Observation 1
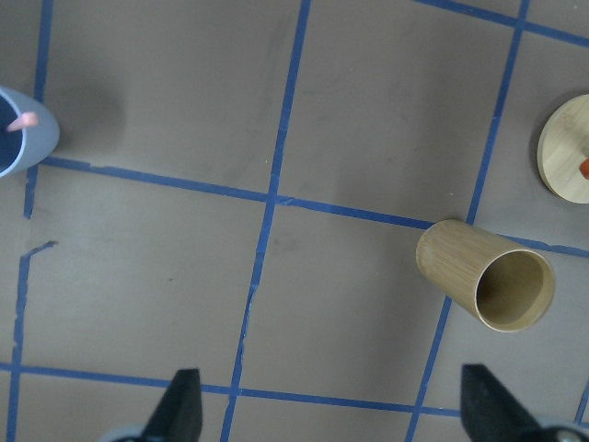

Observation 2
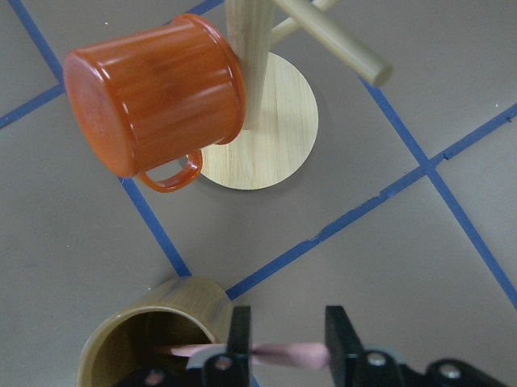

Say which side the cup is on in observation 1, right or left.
right

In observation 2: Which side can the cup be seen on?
left

